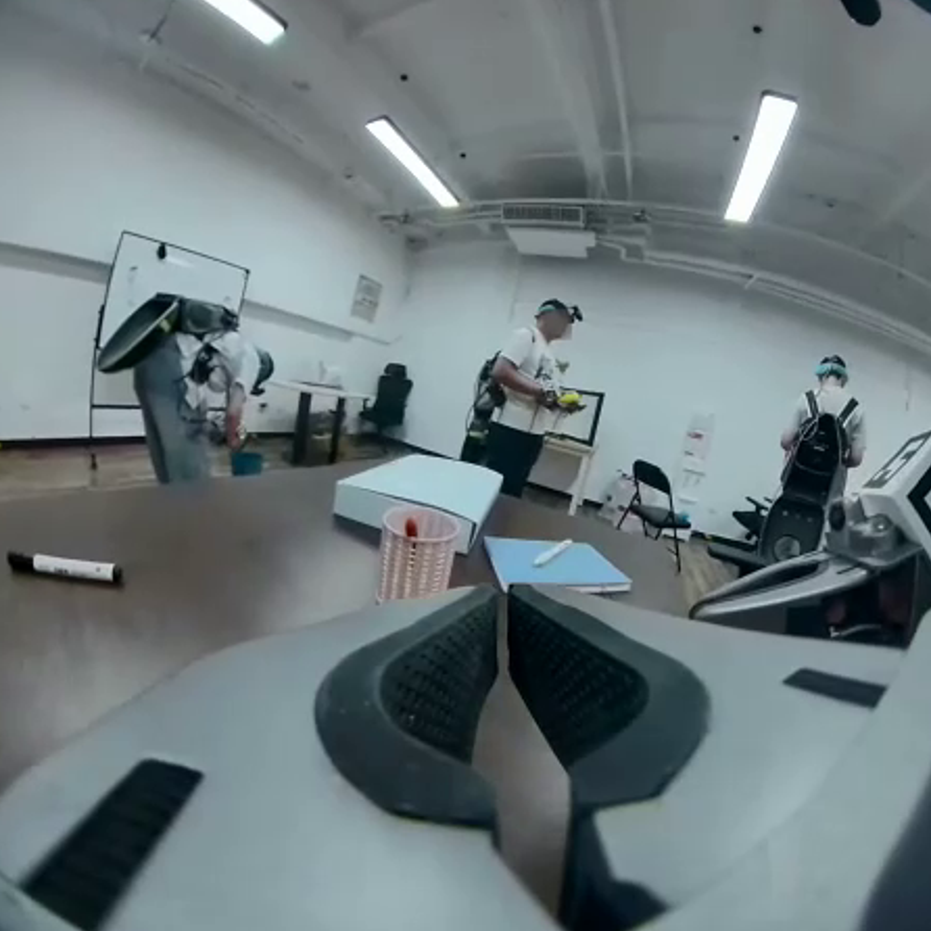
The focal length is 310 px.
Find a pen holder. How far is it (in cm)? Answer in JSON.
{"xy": [418, 556], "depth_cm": 29.7}
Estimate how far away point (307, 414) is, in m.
2.797
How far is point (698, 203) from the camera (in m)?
2.524
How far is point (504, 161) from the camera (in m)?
2.635
